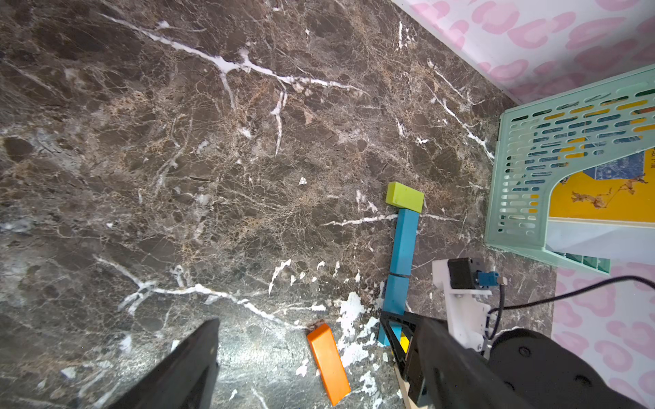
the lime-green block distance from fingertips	0.28 metres
